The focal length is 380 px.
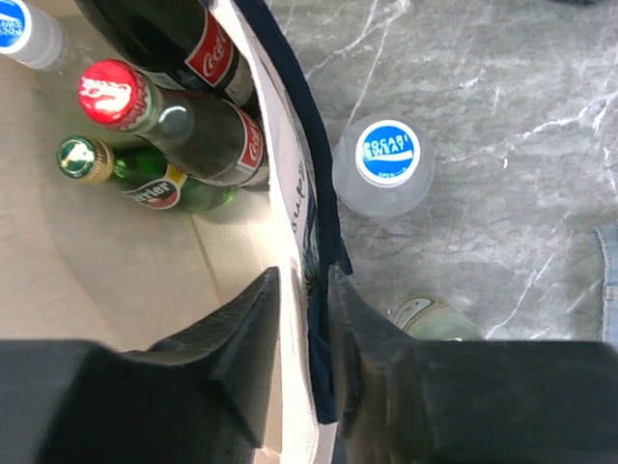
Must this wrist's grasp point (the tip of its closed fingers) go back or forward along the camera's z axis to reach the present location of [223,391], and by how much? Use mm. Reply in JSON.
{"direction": "back", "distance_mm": 82}

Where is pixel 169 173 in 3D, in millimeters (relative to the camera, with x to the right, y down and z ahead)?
(-108, -42, 278)

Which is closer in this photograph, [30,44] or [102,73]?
[102,73]

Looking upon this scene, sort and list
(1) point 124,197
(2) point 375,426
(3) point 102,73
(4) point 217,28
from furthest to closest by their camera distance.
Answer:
(1) point 124,197 > (4) point 217,28 > (3) point 102,73 > (2) point 375,426

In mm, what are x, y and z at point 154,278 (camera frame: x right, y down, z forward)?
(-145, 44, 340)

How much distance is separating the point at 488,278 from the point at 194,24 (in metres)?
0.330

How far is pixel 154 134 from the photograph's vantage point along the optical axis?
0.184 metres

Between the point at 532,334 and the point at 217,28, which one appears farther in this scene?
the point at 532,334

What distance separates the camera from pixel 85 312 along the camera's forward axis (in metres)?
0.263

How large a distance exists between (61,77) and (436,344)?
274mm

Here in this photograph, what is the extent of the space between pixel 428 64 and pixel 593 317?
293 mm

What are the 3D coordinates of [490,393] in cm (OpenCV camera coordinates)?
(1.4, 1.3, 3.1)

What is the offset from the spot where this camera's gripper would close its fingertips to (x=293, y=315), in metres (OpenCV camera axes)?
(-0.003, 0.013, -0.008)

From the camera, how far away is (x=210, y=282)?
1.300 ft

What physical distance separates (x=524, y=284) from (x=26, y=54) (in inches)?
16.63

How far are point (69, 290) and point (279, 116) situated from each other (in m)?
0.210

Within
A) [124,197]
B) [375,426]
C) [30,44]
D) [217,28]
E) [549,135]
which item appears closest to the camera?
[375,426]

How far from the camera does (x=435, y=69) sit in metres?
0.369

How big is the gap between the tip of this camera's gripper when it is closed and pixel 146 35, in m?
0.158

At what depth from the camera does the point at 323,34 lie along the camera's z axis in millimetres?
381

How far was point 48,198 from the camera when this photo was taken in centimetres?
26.2

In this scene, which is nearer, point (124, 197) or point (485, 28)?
point (124, 197)

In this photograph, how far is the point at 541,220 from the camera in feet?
1.193

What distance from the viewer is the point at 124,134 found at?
0.262 m

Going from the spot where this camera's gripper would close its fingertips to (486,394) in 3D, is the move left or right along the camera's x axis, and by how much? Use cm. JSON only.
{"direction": "right", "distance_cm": 1.9}

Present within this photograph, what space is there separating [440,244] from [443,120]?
0.399ft

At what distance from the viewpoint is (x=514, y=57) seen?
1.181ft
